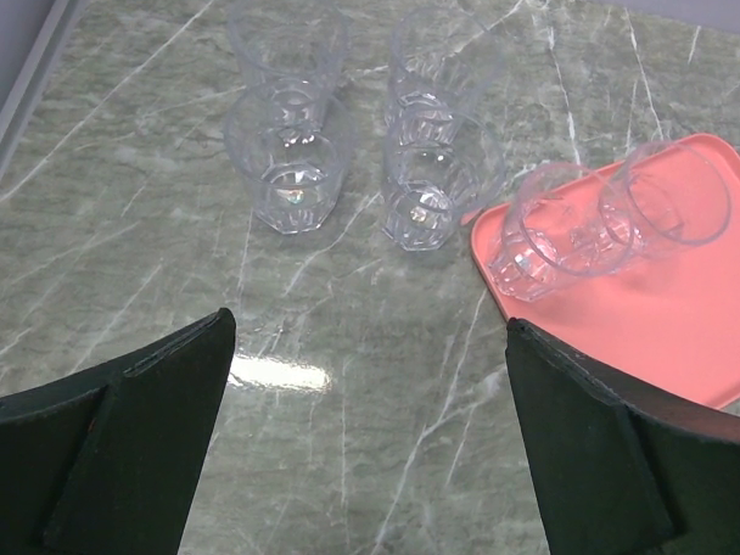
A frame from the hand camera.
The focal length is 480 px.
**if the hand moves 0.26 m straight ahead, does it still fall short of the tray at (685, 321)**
No.

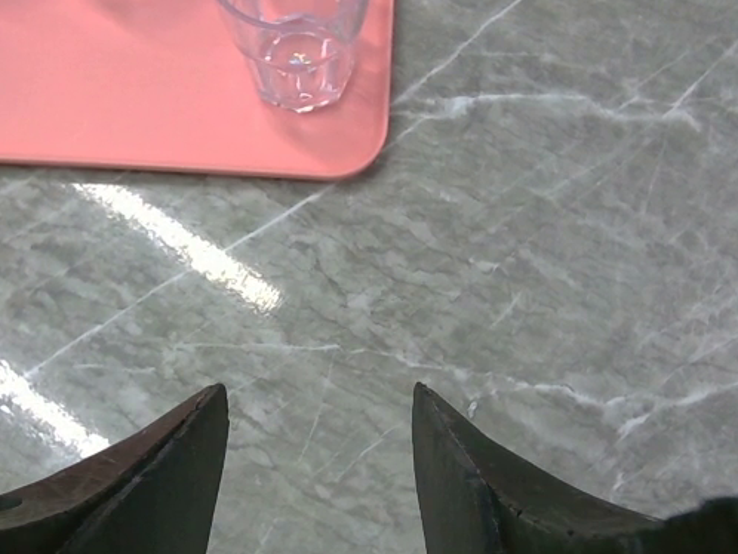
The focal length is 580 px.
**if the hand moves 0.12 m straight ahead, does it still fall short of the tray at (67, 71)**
Yes.

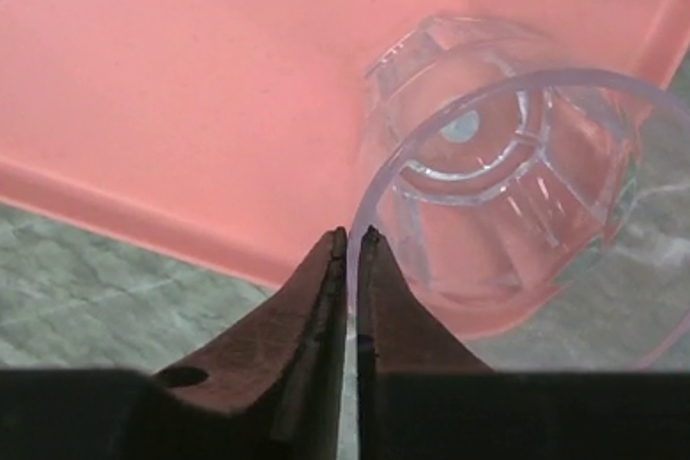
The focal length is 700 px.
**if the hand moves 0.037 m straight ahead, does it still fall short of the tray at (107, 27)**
Yes.

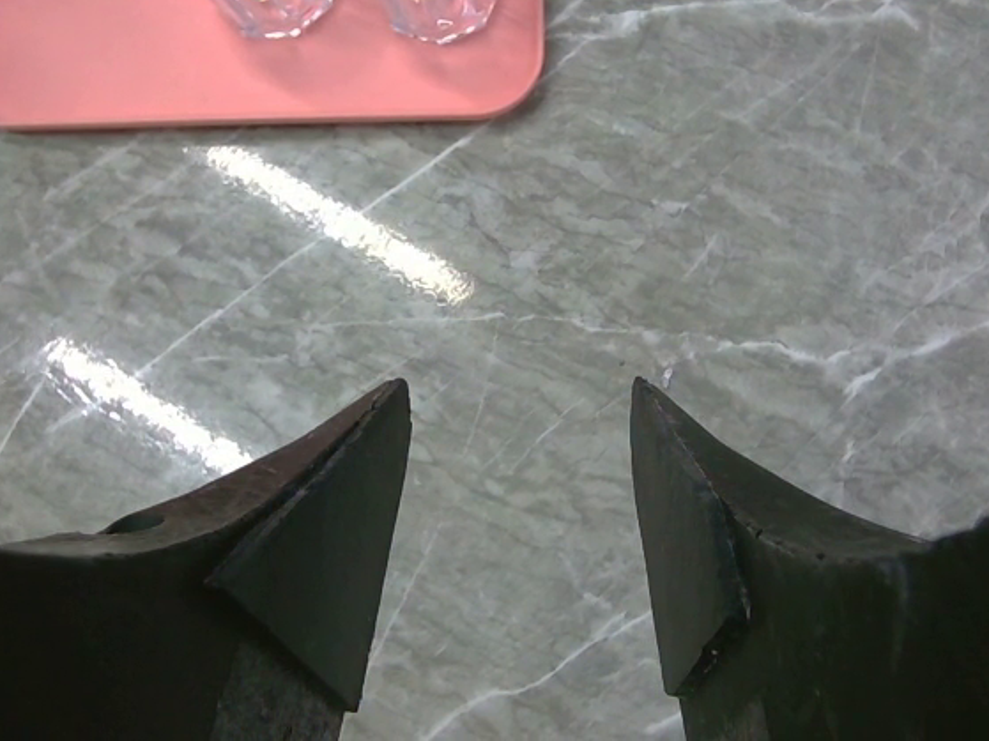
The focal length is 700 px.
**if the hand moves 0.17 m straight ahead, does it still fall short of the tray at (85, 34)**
Yes.

